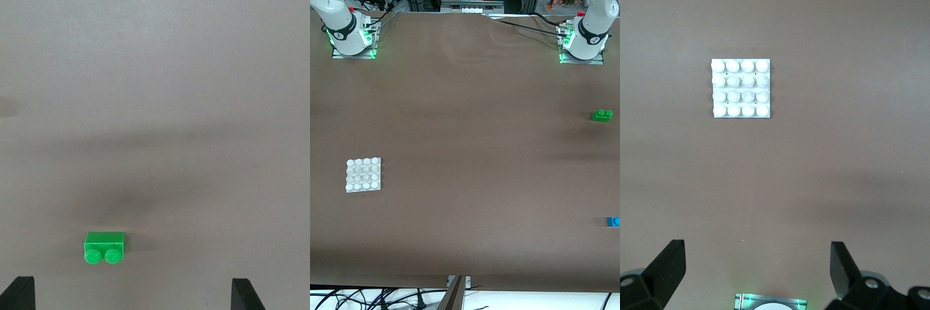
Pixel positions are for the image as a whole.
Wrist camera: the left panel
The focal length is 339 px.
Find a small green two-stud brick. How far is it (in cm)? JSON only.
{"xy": [105, 247], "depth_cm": 54.7}
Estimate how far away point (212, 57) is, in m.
0.507
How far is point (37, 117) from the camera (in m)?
0.517
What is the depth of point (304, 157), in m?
0.557
